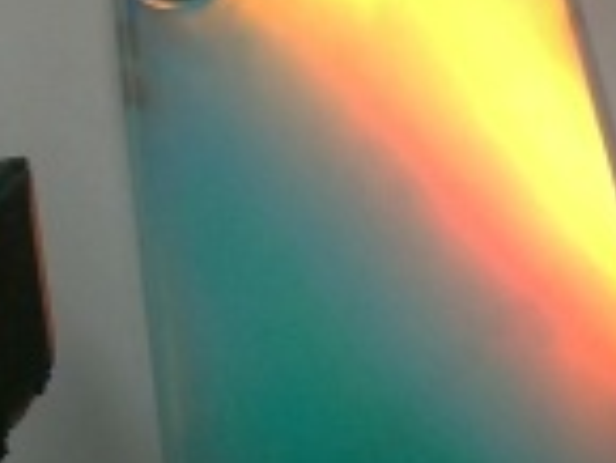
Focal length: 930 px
(1) How far off is the surface at (189,358) from whoever took this picture?
Solution: 6.0 in
(2) The surface at (65,193) to the surface at (333,316), how far?
Solution: 2.0 in
(3) How far is the surface at (48,261) to the surface at (189,358)?
Solution: 1.2 in
(4) What is the depth value of the surface at (36,74)?
Solution: 6.6 in
